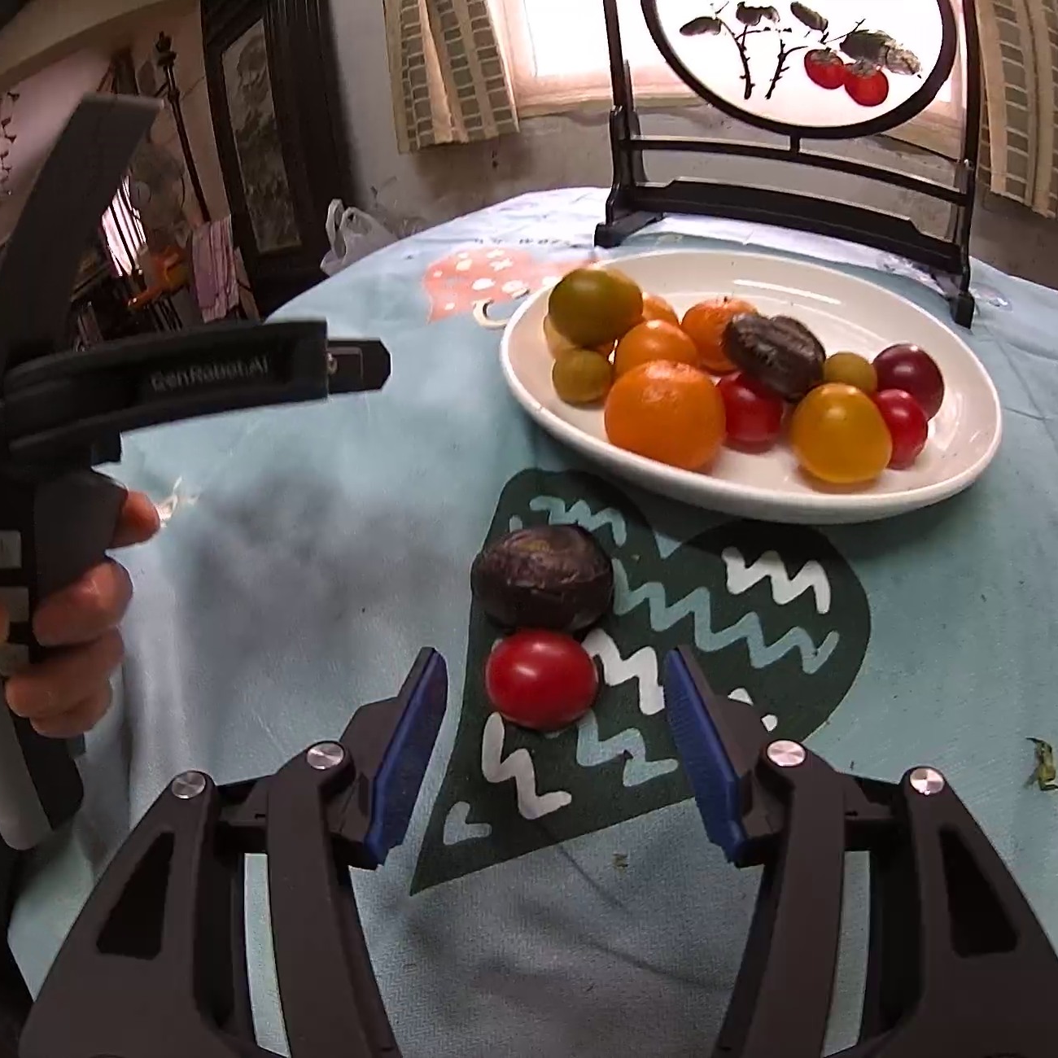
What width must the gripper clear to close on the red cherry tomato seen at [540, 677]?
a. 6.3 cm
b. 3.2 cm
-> b
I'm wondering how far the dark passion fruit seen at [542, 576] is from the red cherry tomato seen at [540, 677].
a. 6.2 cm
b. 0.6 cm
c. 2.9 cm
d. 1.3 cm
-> c
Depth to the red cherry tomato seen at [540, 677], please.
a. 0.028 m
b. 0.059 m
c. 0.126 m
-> c
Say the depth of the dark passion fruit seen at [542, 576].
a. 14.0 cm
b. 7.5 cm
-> a
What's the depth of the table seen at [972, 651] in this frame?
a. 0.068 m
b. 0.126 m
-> b
